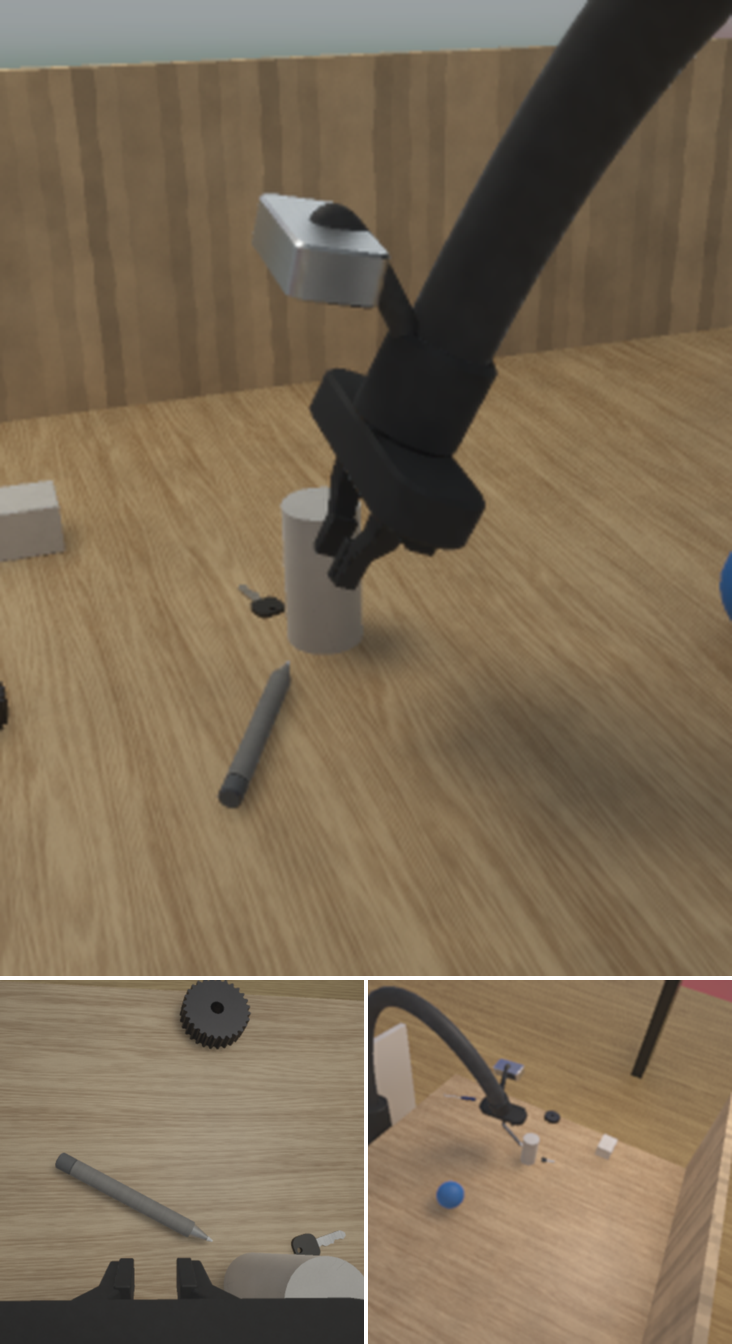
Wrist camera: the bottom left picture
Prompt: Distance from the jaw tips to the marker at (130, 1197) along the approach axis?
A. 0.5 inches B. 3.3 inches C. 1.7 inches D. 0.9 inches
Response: B. 3.3 inches

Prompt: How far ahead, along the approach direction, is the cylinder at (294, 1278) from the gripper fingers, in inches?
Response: 0.3 inches

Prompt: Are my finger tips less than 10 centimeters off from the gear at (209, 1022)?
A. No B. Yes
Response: A. No

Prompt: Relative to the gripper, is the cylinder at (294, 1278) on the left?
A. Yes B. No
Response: B. No

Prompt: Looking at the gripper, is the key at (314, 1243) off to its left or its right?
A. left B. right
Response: B. right

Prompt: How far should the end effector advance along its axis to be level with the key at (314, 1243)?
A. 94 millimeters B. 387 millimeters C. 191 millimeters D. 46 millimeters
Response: A. 94 millimeters

